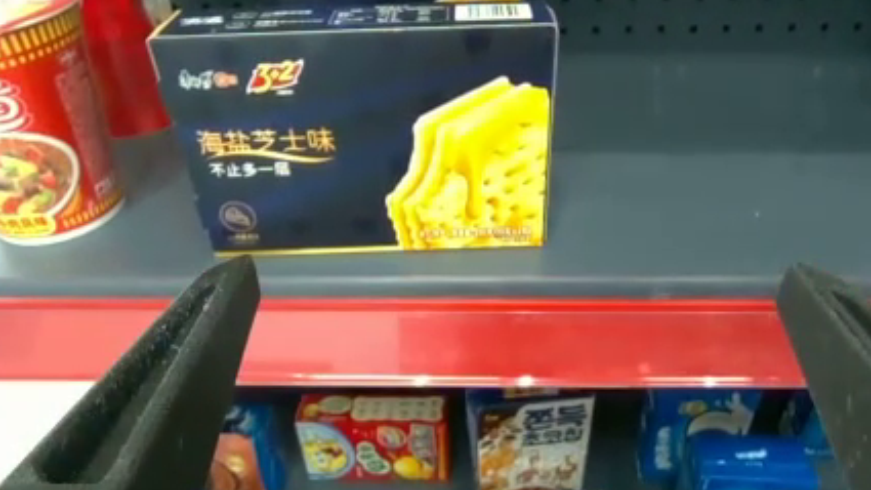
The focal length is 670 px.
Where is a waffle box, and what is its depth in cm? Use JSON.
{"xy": [363, 113], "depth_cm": 27.4}
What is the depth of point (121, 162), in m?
0.39
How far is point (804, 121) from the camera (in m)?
0.41
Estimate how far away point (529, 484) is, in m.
0.64
